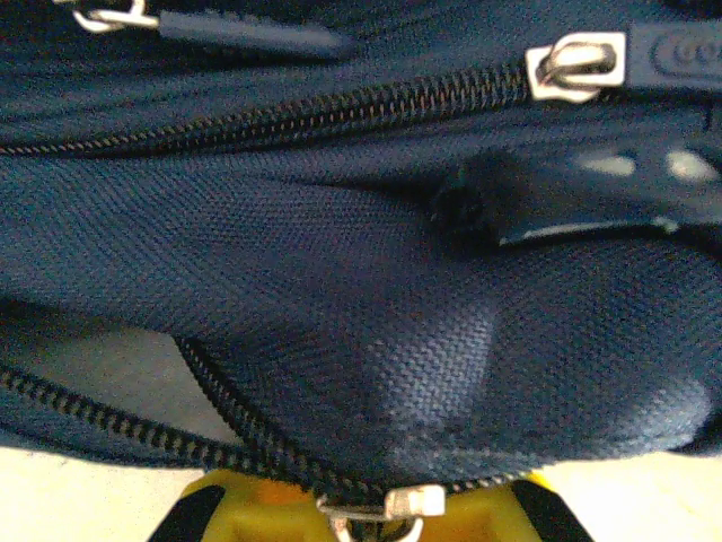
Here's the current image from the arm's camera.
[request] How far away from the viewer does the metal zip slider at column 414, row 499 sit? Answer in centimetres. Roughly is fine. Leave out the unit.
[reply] 6
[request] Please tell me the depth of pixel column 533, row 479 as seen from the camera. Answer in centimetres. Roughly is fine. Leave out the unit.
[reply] 7
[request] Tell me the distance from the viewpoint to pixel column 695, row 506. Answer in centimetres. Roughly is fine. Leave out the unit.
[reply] 14
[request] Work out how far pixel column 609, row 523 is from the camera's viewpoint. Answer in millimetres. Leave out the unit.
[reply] 135
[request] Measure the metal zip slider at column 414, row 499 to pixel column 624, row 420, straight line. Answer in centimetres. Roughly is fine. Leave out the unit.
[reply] 3
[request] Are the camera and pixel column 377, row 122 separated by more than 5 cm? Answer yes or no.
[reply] Yes
